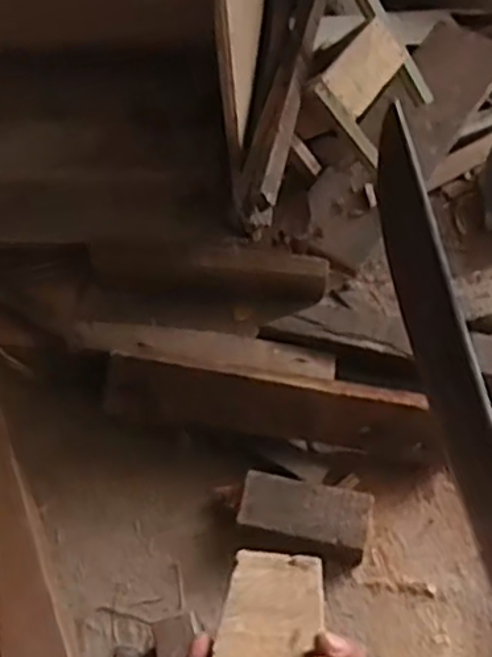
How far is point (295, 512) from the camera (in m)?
0.760
